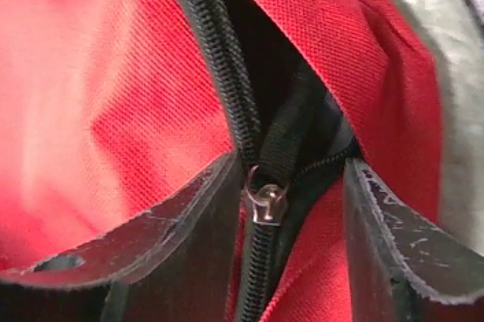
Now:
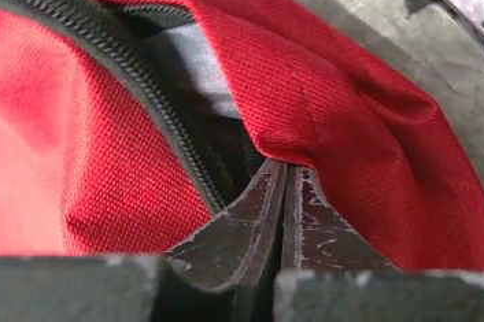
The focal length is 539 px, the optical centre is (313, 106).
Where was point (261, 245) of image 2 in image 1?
on the gripper
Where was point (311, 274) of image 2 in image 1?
on the gripper
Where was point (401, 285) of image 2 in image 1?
on the gripper
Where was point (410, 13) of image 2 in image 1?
out of view
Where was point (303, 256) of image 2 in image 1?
on the gripper
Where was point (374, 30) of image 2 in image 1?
out of view
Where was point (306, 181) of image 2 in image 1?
on the gripper
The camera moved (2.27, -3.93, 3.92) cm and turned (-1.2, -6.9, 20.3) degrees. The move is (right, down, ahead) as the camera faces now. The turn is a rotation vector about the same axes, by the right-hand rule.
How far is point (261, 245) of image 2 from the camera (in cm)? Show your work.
In image 1: it moves with the camera, so can't triangulate
Depth by eye ≈ 8.5 cm
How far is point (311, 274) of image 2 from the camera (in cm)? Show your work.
In image 1: it moves with the camera, so can't triangulate
Depth by eye ≈ 3.4 cm
